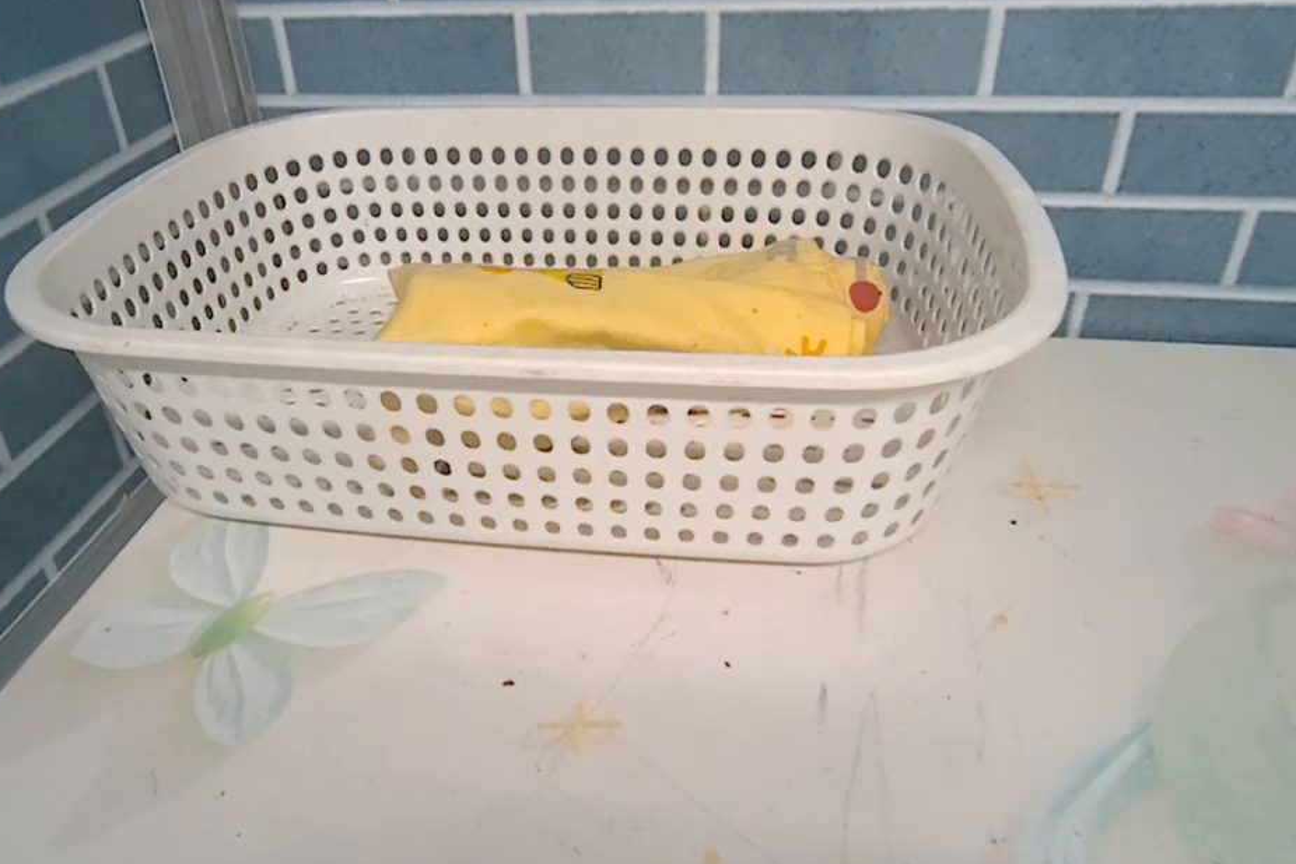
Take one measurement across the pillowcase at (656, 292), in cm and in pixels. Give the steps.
Actual span ≈ 20.6 cm
Opposite edges: (392, 286), (890, 299)
Span in pixels = √((890 − 392)² + (299 − 286)²) = 498 px
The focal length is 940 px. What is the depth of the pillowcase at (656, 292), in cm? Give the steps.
Depth = focal length × actual span / span in pixels = 940 × 20.6 / 498 = 38.9 cm
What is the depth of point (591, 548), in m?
0.321
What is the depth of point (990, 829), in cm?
23.8
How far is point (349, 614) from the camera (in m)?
0.307
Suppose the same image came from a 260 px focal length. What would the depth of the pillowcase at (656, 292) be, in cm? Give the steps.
Depth = focal length × actual span / span in pixels = 260 × 20.6 / 498 = 10.8 cm
